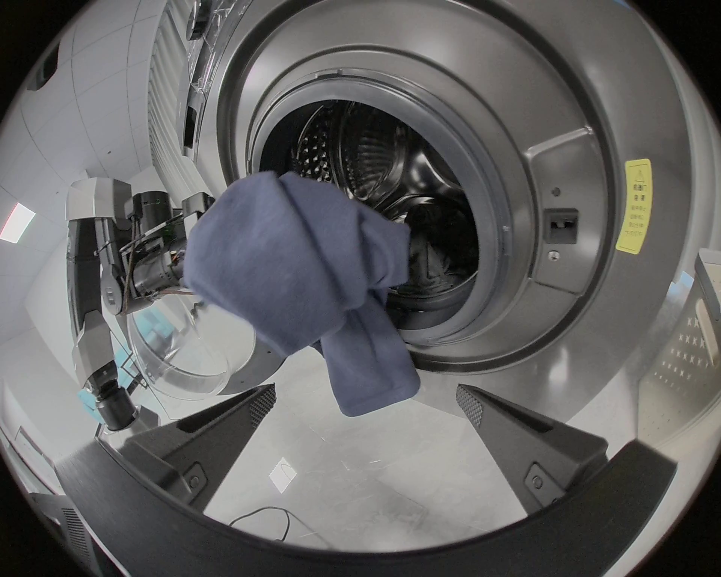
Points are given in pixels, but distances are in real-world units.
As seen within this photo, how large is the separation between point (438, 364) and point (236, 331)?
0.39 meters

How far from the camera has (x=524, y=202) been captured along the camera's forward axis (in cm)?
8.9

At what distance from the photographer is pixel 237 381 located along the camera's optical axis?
16.09 inches

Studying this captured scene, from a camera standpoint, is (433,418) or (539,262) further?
(433,418)

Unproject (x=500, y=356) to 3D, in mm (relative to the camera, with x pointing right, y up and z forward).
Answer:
(155, -76, 182)

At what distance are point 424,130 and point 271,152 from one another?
18.8 cm

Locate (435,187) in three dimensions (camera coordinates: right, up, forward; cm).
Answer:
(15.4, 20.8, 36.1)

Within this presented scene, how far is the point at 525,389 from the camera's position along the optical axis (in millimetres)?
185

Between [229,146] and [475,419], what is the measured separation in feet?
1.21

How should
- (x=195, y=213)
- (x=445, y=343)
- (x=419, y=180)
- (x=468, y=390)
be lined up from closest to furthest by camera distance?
(x=468, y=390), (x=195, y=213), (x=445, y=343), (x=419, y=180)

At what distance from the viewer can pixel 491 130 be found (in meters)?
0.07

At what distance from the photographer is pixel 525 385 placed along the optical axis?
17.9 centimetres

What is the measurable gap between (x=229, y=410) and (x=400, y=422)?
525 millimetres

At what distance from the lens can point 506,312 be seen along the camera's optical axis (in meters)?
0.15

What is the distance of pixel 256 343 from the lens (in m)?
0.39

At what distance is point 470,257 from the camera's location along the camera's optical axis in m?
0.37

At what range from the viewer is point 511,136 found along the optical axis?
2.79 inches

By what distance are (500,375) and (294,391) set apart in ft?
2.41

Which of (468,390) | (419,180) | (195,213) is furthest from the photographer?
(419,180)

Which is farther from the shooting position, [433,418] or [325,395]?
[325,395]

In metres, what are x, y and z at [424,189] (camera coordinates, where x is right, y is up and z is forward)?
(0.136, 0.210, 0.377)

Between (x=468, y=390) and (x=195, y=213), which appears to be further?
(x=195, y=213)

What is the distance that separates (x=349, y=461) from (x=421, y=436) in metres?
0.20
